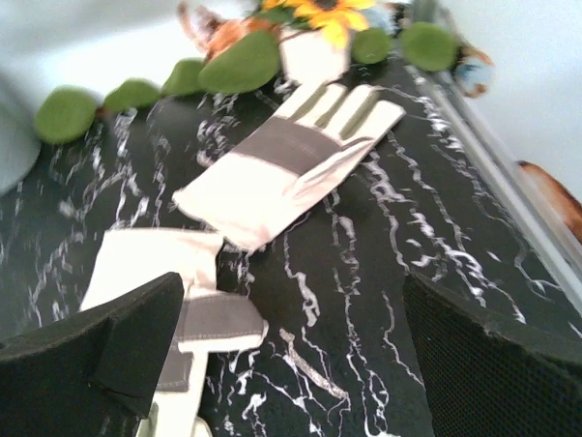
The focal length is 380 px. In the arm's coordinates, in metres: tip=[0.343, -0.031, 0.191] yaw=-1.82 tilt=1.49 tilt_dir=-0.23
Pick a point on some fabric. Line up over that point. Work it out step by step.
Fabric: at (304, 152)
Spot straight below the gripper: (326, 390)
Gap right in the image ~ -0.013 m
Gap up in the image ~ 0.235 m
Image right, in the arm's axes = (cos(yaw), sin(yaw)) = (cos(-1.82), sin(-1.82)) = (-0.247, -0.969)
Image up, in the arm's axes = (-sin(yaw), cos(yaw)) = (0.969, -0.247)
Move = gap right * image right + gap up * image up = -0.013 * (-0.247, -0.969) + 0.235 * (0.969, -0.247) = (0.231, -0.045) m
New position = tip + move = (0.343, -0.031) + (0.231, -0.045) = (0.574, -0.076) m
Length of the move = sqrt(0.231**2 + (-0.045)**2) = 0.235 m
Lined up before moving (within 0.02 m)? 0.235 >= 0.02, so no
